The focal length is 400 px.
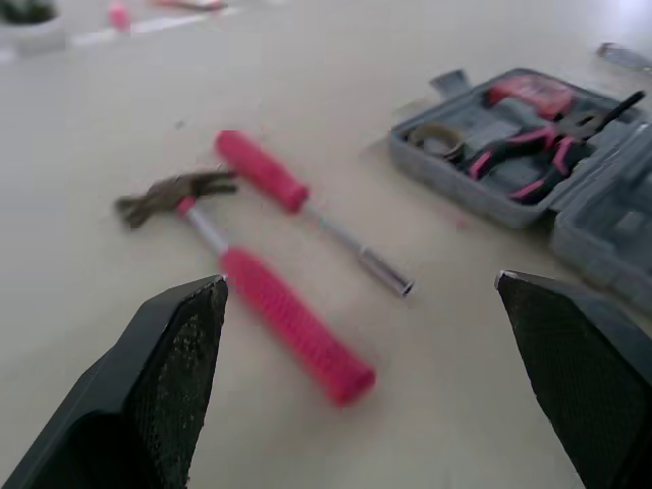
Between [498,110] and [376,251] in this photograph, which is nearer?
[376,251]

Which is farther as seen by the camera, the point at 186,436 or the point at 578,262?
the point at 578,262

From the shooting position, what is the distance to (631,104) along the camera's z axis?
1.054ft

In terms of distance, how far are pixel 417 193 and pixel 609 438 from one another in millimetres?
209

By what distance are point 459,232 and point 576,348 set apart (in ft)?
0.549

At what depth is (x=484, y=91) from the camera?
343 mm

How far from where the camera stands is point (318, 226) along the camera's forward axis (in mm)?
236

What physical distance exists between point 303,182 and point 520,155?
0.509 ft

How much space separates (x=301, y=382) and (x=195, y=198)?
5.31 inches

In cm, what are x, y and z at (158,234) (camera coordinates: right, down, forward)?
(-9.5, -0.9, 22.5)

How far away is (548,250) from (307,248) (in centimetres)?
13.8

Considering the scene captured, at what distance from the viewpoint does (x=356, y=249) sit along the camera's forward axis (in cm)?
22.1

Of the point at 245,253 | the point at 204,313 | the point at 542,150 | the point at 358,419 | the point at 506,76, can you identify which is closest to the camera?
the point at 204,313

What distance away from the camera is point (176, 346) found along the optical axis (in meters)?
0.070

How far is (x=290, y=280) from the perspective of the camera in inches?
8.25

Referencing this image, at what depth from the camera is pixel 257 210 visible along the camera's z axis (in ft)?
0.802

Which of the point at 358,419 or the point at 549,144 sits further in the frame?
the point at 549,144

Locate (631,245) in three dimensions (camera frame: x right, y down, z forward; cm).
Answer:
(17.1, -0.4, 22.8)

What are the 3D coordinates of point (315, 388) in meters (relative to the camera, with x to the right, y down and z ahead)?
(-0.006, 0.056, 0.165)

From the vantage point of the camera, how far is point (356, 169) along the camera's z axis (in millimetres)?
277

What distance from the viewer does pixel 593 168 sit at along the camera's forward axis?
26.3 cm

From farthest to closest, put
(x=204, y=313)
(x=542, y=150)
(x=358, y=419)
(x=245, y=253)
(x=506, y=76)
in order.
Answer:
(x=506, y=76) > (x=542, y=150) > (x=245, y=253) > (x=358, y=419) > (x=204, y=313)
